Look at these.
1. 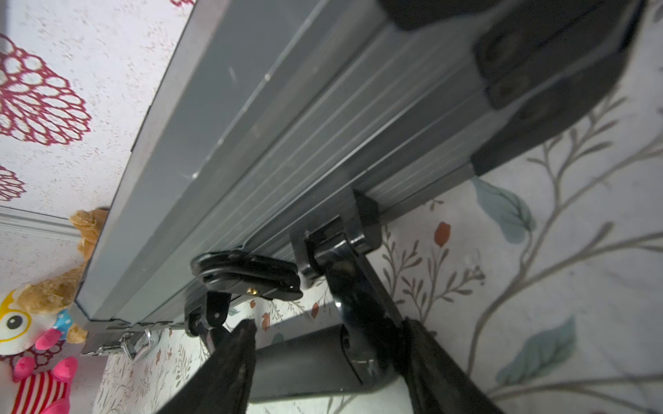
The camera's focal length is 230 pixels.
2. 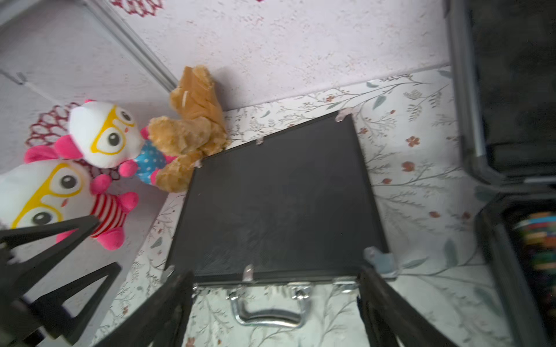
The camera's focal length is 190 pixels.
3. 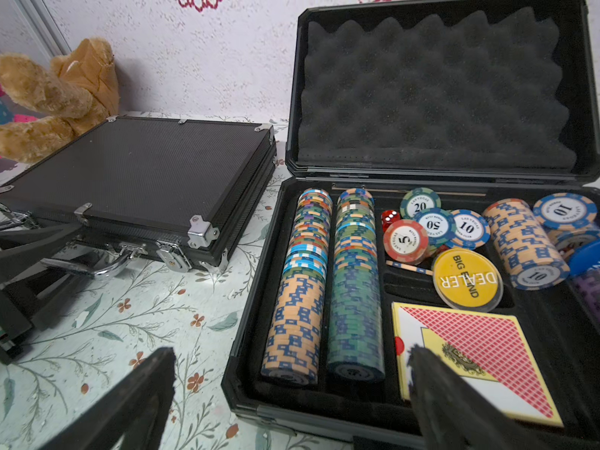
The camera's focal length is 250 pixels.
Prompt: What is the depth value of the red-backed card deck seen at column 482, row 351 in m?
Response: 0.18 metres.

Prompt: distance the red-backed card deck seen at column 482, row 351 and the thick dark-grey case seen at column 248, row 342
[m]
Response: 0.16 metres.

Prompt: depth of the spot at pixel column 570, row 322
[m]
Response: 0.20 metres.

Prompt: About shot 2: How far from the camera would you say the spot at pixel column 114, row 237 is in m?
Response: 0.39 metres.

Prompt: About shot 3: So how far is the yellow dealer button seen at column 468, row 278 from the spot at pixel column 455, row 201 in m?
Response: 0.09 metres.

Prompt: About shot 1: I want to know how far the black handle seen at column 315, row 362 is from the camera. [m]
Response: 0.10 metres.

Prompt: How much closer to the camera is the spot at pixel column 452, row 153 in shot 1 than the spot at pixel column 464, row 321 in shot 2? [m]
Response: 0.10 metres.

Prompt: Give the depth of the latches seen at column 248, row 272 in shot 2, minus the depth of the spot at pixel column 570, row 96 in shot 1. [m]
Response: 0.16 metres.

